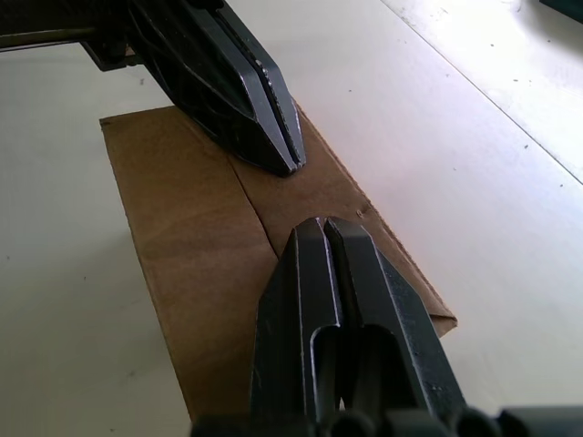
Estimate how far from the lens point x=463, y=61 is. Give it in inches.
10.7
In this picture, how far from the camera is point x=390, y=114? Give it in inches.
8.8
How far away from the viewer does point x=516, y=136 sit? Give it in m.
0.227
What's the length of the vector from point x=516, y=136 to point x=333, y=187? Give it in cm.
17.7
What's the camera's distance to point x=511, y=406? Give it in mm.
130
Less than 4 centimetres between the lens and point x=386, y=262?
No.
